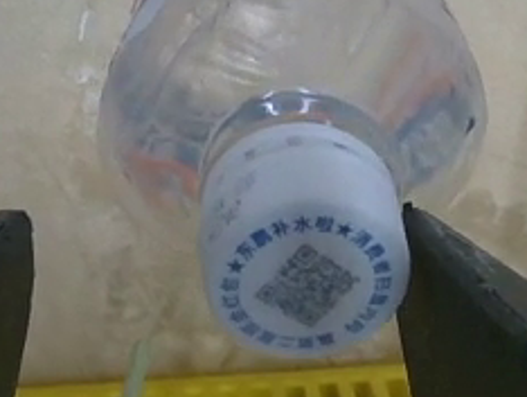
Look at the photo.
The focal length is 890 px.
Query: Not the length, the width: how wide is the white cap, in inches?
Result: about 1.1 inches
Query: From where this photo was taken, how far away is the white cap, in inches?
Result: about 4.8 inches
